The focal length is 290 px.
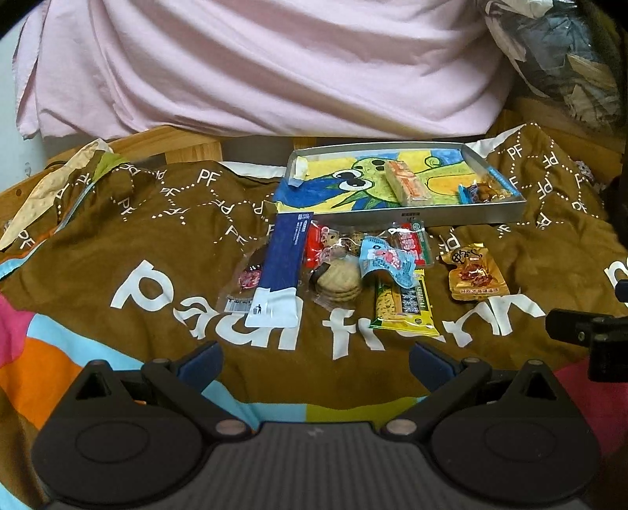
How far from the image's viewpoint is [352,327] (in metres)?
0.249

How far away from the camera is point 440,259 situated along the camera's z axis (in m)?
0.324

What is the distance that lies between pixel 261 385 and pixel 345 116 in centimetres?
48.6

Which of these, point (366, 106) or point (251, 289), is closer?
point (251, 289)

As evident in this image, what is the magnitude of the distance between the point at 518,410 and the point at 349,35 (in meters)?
0.617

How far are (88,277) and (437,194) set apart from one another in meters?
0.473

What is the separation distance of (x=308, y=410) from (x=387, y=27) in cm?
65.2

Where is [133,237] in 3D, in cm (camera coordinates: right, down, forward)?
(-20.8, -4.0, 28.3)

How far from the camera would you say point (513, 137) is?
41.6 centimetres

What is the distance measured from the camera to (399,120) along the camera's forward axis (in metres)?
0.491

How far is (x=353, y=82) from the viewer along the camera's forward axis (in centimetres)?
47.3

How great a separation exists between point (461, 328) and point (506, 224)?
0.231 m

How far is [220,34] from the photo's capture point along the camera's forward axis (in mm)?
364

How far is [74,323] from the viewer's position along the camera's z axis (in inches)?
6.70

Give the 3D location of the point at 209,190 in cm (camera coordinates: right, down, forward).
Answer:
(-17.0, -13.0, 42.6)

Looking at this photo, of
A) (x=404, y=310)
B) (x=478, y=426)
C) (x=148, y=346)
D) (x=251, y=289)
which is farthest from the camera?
(x=251, y=289)

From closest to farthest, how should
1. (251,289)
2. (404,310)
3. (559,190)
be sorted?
(404,310) < (251,289) < (559,190)

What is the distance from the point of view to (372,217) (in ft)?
1.136

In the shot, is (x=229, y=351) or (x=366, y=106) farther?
(x=366, y=106)

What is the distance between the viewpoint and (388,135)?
516mm

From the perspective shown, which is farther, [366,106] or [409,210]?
[366,106]

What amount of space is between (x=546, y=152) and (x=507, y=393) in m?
0.519

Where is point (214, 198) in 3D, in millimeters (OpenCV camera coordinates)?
(-156, -113, 414)
